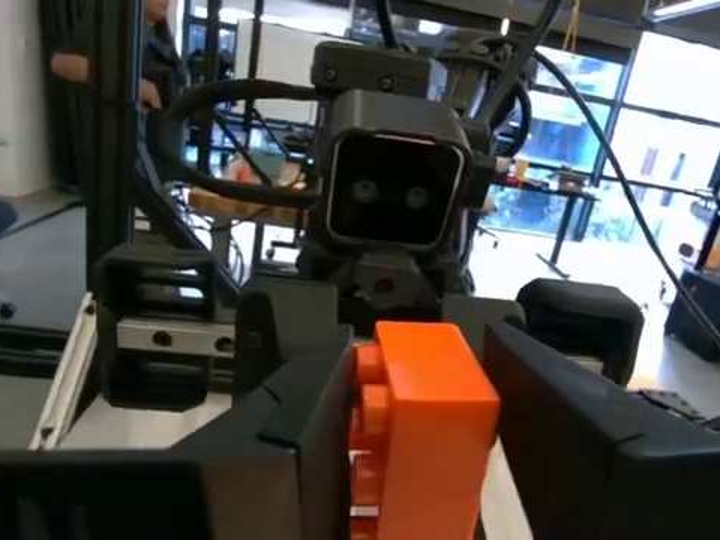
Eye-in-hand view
From where the picture was taken, pixel 105,107 is about 0.449 meters away.
Between pixel 41,300 and pixel 681,368, the nearer to the camera turns out to be pixel 41,300.
Straight-line distance, pixel 126,302 to pixel 158,380: 0.031 meters.
Pixel 126,302 sits 0.170 meters from the camera.
Between pixel 158,380 and pixel 648,162, the one that comes first in depth is pixel 158,380.
From where the picture was taken, pixel 381,488 is about 0.091 meters away.
